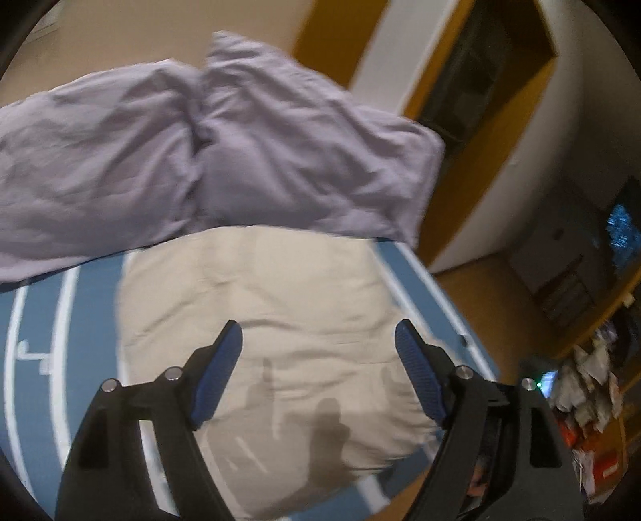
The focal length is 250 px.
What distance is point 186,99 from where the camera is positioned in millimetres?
300

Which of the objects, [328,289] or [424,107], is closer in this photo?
[328,289]

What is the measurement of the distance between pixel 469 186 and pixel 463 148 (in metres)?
0.26

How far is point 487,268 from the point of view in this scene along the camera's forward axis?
2820 mm

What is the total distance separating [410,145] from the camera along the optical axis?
519mm

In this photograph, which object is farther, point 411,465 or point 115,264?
point 115,264

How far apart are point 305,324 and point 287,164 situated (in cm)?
29.8

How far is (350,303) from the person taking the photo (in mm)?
213

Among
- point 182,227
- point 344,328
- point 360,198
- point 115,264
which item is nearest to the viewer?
point 344,328

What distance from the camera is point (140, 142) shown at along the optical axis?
275 millimetres

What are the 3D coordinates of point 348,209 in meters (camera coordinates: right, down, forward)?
(0.064, -0.118, 0.535)

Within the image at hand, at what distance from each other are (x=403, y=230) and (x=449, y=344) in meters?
0.34

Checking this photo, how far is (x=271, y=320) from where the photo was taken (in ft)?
0.62

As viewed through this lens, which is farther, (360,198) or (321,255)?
(360,198)

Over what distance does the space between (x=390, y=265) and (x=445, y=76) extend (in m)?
1.02

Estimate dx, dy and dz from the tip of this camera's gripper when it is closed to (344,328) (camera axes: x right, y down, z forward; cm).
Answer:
(2.1, 2.1, 7.1)

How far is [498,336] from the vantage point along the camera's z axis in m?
1.89

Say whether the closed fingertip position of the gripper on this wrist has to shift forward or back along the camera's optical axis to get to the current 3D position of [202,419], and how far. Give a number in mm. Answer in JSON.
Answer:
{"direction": "back", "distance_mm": 66}

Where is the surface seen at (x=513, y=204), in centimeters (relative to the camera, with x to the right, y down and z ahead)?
(190.2, -56.0, 180.7)

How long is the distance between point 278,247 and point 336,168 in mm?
278

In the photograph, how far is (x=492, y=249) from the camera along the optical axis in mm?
2708

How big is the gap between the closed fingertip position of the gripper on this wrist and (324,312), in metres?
0.07

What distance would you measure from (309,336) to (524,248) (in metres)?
4.69

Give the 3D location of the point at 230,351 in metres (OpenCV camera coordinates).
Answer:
(-0.039, 0.040, 0.099)

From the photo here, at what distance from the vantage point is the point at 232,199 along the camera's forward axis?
39.9cm

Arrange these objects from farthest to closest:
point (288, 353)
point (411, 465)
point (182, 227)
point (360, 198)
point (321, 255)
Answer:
point (360, 198) → point (182, 227) → point (411, 465) → point (321, 255) → point (288, 353)

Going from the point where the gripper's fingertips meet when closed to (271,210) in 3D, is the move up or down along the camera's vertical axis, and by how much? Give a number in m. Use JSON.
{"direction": "up", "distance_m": 0.127}
